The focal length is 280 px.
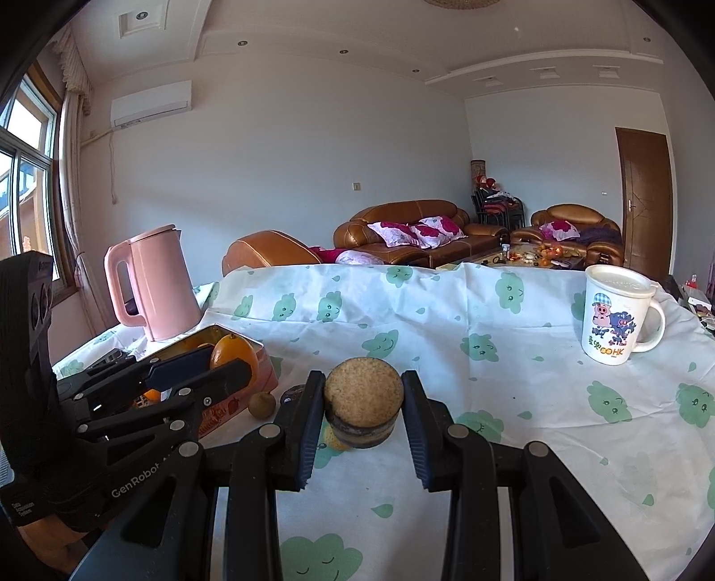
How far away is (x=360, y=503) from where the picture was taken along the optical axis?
15.1 centimetres

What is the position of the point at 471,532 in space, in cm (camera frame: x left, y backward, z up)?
(-2.3, -3.9, -4.6)

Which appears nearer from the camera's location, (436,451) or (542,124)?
(436,451)

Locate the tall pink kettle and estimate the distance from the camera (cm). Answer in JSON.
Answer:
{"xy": [154, 286], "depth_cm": 42.1}

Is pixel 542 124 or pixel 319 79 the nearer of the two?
pixel 319 79

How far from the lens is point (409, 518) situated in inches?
5.27

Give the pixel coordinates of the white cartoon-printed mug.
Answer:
(615, 313)

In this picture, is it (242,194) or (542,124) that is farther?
(542,124)

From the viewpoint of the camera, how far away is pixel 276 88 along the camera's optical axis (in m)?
2.08

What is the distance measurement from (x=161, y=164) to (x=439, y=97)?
4016 mm

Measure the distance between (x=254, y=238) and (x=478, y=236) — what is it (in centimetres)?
265.2

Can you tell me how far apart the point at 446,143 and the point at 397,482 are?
4.56 m

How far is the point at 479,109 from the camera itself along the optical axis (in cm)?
346.2

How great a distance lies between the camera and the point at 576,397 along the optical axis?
194 millimetres

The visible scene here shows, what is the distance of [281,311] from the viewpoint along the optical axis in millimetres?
484

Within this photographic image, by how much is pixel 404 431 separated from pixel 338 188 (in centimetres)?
297.0

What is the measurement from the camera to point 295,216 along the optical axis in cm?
261.5

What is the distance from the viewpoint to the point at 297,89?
7.220ft

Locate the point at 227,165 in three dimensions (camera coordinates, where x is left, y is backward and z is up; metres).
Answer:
(1.243, -2.080, 1.323)
